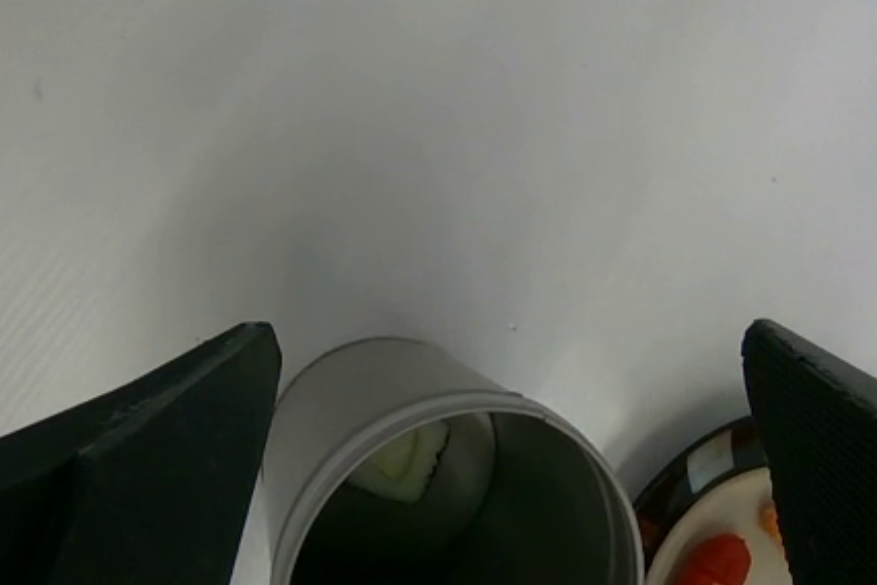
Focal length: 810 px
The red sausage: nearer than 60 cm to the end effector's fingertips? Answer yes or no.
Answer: yes
